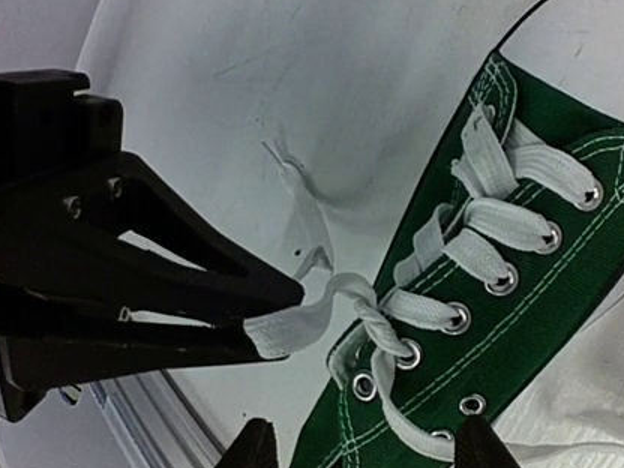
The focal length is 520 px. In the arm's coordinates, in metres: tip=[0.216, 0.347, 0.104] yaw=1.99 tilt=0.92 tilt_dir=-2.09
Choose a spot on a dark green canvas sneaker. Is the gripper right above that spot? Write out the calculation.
Dark green canvas sneaker: pixel (563, 179)
Where the gripper would land: (516, 381)
Error right in the picture ≈ 0.023 m
Error up in the picture ≈ 0.057 m
Picture right, in the arm's axes = (cos(yaw), sin(yaw)) = (cos(1.99), sin(1.99)) = (-0.407, 0.913)
Picture up, in the arm's axes = (-sin(yaw), cos(yaw)) = (-0.913, -0.407)
Move = error right × picture right + error up × picture up = 0.023 × (-0.407, 0.913) + 0.057 × (-0.913, -0.407) = (-0.061, -0.002) m
Target = tip + move = (0.216, 0.347) + (-0.061, -0.002) = (0.155, 0.345) m
Length of the move = √((-0.061)² + (-0.002)²) = 0.061 m
Lined up (within 0.02 m)? 0.061 ≥ 0.02, so no
